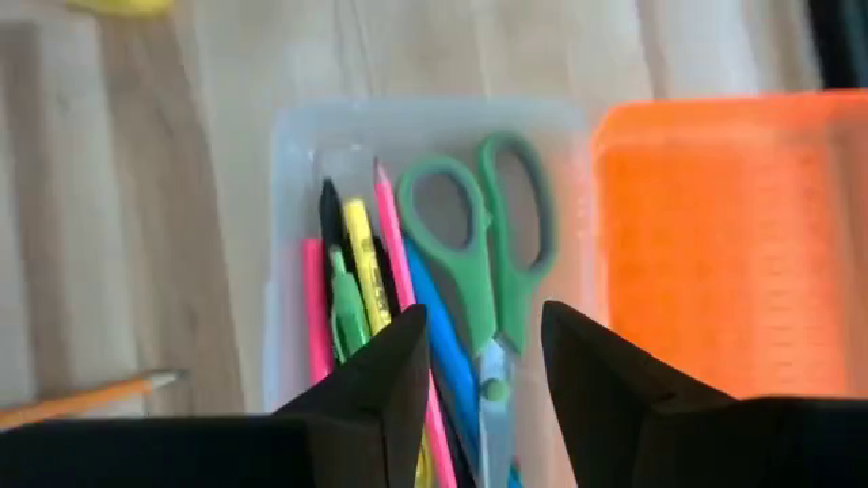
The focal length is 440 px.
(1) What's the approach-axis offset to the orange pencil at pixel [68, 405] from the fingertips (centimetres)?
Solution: 5.4 centimetres
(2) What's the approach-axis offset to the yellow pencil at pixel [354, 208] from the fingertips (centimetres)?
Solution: 8.6 centimetres
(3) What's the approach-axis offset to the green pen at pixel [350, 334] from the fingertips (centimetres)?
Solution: 6.4 centimetres
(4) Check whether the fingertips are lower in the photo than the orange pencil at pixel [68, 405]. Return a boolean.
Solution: false
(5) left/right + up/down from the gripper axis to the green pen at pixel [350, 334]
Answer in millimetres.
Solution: 49 millimetres to the left, 45 millimetres down
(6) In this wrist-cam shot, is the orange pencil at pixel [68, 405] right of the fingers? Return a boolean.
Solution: false
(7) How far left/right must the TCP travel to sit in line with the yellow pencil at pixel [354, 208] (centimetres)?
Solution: 4.8 centimetres to the left
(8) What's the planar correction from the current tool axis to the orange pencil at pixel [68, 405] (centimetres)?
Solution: 17.1 centimetres to the left, 7.5 centimetres down
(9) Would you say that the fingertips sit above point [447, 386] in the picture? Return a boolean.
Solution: true
